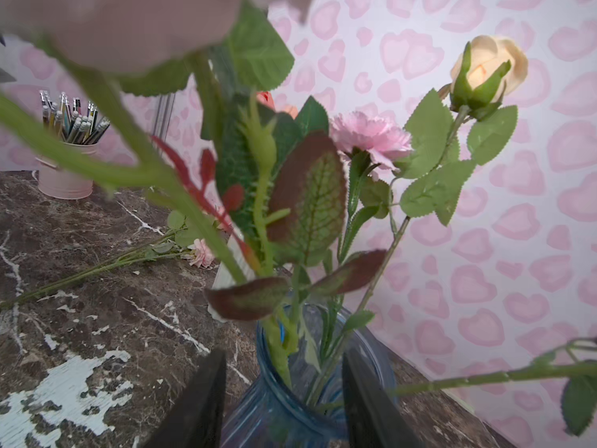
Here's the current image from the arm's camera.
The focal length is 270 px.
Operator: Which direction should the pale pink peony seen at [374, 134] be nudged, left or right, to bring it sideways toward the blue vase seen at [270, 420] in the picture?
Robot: Left
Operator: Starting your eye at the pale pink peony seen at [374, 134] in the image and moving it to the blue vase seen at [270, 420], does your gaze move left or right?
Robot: Left
